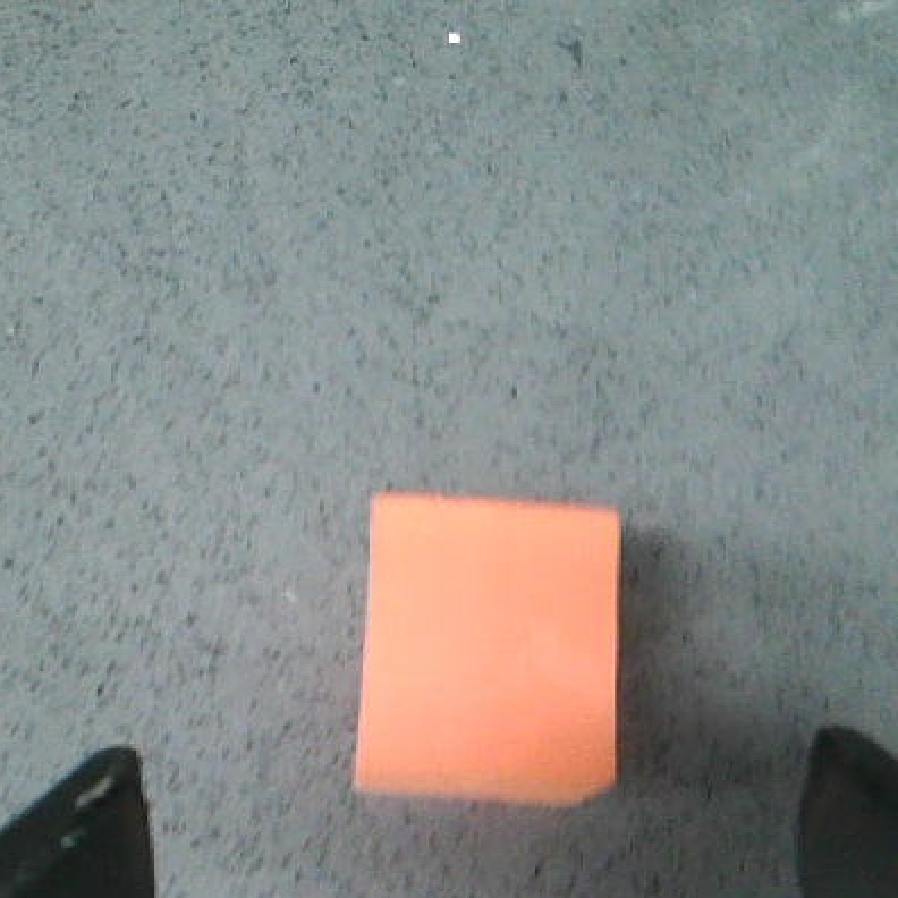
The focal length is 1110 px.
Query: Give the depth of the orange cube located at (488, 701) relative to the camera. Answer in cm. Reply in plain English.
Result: Roughly 24.8 cm from the viewpoint.
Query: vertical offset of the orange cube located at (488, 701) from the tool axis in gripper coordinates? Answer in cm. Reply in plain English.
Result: You'd move 5.5 cm down.
